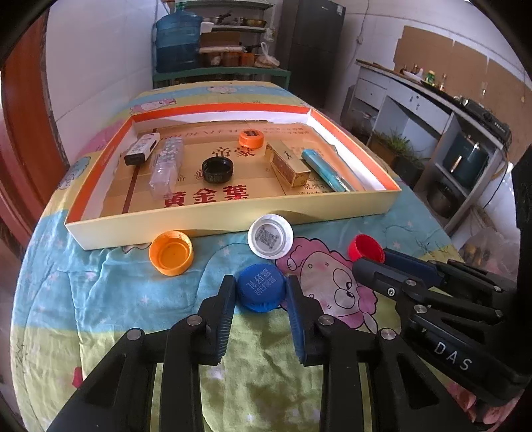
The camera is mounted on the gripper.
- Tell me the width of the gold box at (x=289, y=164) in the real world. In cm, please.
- Roughly 2.6 centimetres.
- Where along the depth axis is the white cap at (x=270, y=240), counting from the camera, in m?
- Roughly 0.144 metres.
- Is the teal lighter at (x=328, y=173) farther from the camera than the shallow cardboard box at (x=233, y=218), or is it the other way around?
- Probably the teal lighter.
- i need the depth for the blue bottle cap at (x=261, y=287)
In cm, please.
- Somewhere near 11.8 centimetres.
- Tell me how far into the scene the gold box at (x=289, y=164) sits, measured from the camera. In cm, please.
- Close to 19.2 centimetres.
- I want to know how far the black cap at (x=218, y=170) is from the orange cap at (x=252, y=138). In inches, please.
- About 2.7 inches apart.
